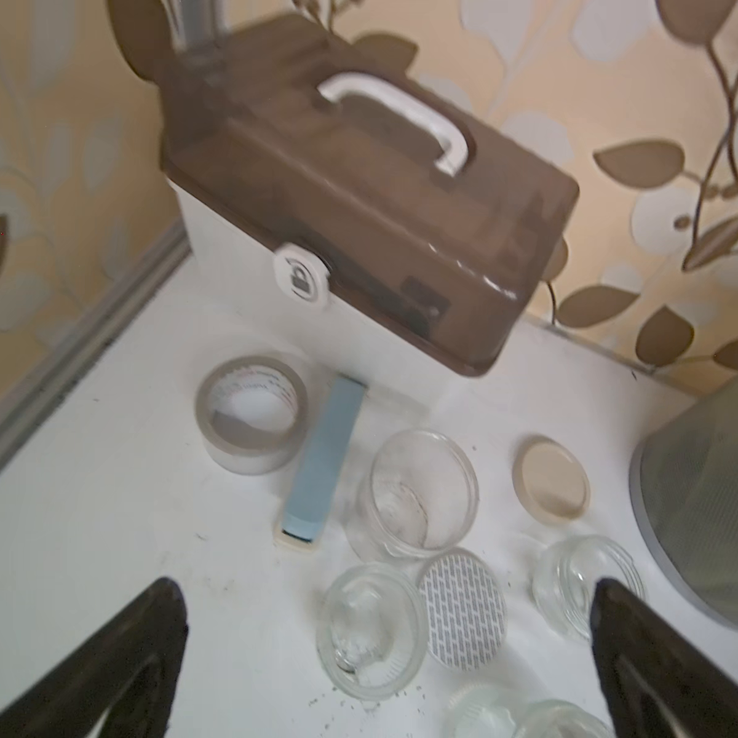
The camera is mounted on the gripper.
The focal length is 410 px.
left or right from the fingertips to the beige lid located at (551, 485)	right
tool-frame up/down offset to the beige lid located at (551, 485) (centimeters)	21.3 down
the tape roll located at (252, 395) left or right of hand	left
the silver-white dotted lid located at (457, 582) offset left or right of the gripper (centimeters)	6.3 right
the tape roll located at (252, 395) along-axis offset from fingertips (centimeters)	29.6
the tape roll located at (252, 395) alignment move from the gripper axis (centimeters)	13.7 left, then 12.2 down
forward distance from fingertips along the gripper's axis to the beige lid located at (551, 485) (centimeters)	27.4
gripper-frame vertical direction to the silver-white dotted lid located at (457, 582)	down
